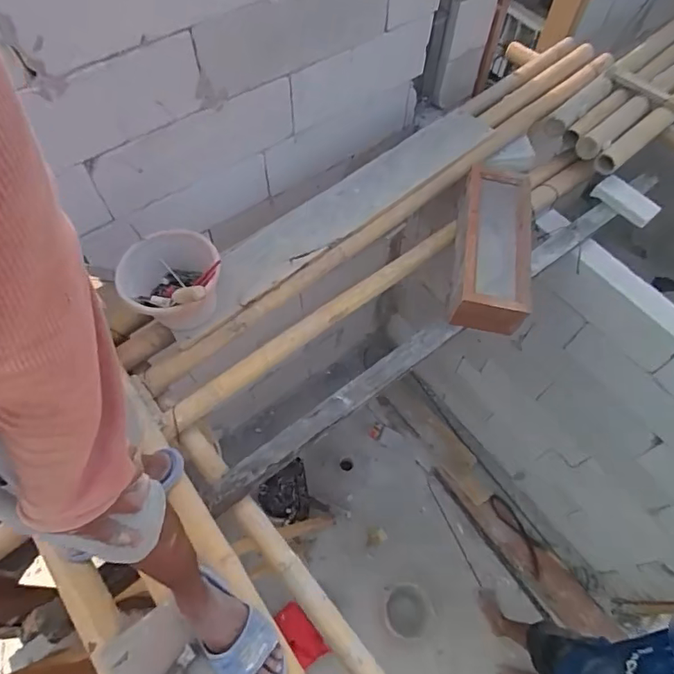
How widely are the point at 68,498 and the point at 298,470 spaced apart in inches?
82.47

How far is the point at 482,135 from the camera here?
1492 millimetres

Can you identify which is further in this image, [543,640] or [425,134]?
[543,640]

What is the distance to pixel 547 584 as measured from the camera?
2.462 metres

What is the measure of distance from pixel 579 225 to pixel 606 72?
0.548m

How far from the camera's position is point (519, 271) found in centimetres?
132.4

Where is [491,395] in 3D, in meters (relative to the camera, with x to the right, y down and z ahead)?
(0.731, 0.276, 2.328)

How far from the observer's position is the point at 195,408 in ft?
3.966

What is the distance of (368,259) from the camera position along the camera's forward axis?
86.29 inches

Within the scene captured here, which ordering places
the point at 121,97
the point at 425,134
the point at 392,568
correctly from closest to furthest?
the point at 121,97
the point at 425,134
the point at 392,568

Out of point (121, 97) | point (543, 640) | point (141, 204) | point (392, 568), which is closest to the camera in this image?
point (121, 97)

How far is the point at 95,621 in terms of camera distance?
2.959ft

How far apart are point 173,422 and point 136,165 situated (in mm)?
644

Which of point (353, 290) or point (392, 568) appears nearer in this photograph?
point (353, 290)

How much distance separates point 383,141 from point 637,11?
1291 mm

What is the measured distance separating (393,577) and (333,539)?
1.177ft

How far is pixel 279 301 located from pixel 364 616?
1.881m

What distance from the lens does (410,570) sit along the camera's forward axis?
2520 mm

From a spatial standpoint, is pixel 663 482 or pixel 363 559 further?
pixel 363 559

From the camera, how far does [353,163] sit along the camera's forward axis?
1.718 meters

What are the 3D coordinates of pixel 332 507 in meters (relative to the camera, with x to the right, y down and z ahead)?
(-0.023, 0.880, 2.552)

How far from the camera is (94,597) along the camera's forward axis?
0.921 meters

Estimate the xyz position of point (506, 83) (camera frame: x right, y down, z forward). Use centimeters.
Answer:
(56.8, -84.9, 165.3)
